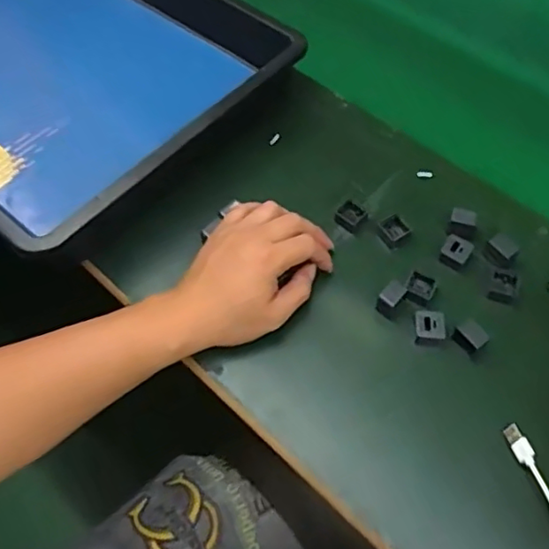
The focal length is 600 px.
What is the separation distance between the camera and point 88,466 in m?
0.960

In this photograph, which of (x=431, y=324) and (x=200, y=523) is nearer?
(x=431, y=324)

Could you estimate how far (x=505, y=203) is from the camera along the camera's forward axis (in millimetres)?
600

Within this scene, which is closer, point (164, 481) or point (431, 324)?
point (431, 324)

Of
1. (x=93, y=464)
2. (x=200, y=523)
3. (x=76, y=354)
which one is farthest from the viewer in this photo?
(x=93, y=464)

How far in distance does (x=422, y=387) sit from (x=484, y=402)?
5.0 cm

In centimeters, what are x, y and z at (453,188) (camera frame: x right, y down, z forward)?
(18.6, -9.1, 60.8)

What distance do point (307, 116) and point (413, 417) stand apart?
337mm

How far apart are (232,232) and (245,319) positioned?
0.254 ft

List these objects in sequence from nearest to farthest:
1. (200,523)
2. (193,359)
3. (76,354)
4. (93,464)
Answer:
(76,354) < (193,359) < (200,523) < (93,464)

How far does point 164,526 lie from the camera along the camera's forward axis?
22.75 inches

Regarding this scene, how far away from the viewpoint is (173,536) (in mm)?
571

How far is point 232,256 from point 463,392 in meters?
0.222

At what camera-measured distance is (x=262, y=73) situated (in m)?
0.601

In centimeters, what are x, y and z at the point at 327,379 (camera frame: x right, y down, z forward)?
(4.7, 8.6, 53.3)

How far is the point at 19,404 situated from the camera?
463 mm

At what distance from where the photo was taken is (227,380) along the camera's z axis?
52.7 centimetres

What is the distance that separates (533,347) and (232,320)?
10.02 inches

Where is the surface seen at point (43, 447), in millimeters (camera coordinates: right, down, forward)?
(-171, 125, 481)

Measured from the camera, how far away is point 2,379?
459mm

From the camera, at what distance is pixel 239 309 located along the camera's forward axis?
19.48 inches

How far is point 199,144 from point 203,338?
0.248 metres

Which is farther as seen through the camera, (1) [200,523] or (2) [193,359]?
(1) [200,523]
